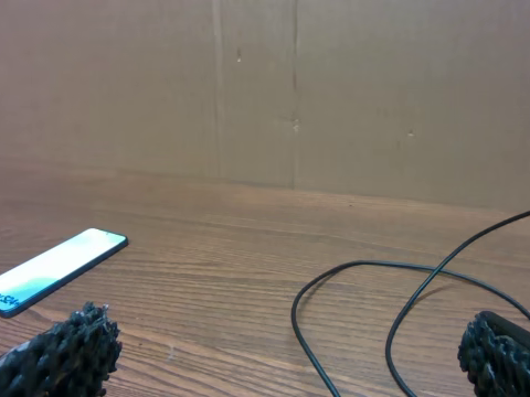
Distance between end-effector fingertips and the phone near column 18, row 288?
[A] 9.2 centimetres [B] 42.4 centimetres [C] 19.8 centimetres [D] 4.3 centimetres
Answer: B
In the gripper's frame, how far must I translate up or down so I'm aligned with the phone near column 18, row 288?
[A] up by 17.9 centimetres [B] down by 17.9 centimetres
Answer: B
